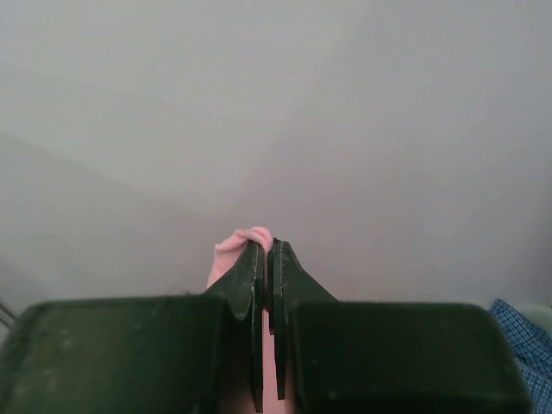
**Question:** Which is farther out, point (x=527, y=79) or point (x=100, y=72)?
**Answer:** point (x=100, y=72)

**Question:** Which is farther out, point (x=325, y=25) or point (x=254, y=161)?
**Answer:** point (x=254, y=161)

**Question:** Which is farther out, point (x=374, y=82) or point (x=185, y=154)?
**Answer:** point (x=185, y=154)

